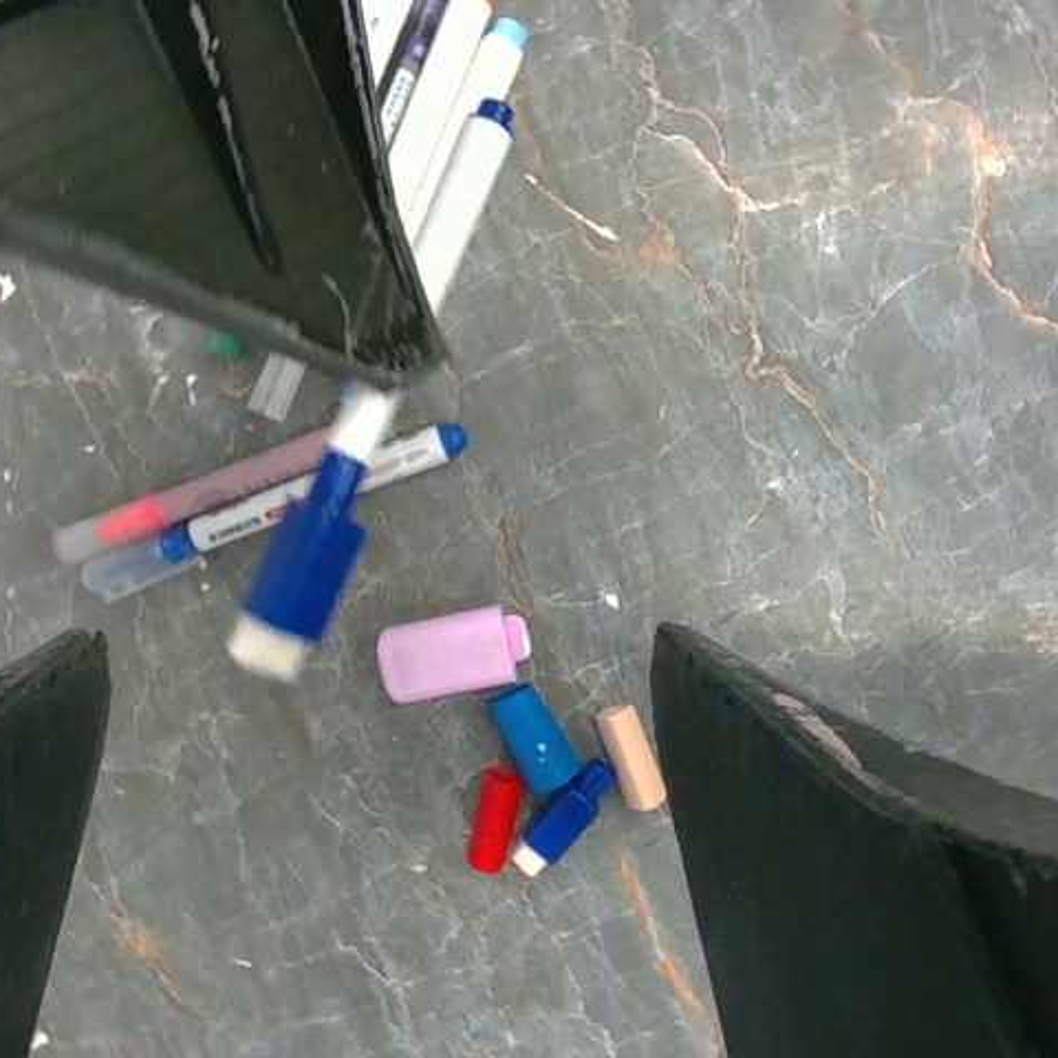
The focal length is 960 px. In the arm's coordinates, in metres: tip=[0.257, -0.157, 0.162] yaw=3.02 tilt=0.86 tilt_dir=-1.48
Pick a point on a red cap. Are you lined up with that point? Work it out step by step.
Red cap: at (501, 787)
Where the gripper would land if it went straight down: (498, 566)
Gap right in the image ≈ 0.001 m
Gap up in the image ≈ -0.068 m
Image right, in the arm's axes = (cos(yaw), sin(yaw)) = (cos(3.02), sin(3.02)) = (-0.993, 0.121)
Image up, in the arm's axes = (-sin(yaw), cos(yaw)) = (-0.121, -0.993)
Move = gap right × image right + gap up × image up = 0.001 × (-0.993, 0.121) + (-0.068) × (-0.121, -0.993) = (0.007, 0.068) m
Target = tip + move = (0.257, -0.157) + (0.007, 0.068) = (0.264, -0.089) m
Length of the move = √(0.007² + 0.068²) = 0.068 m
Lined up (within 0.02 m)? 0.068 ≥ 0.02, so no
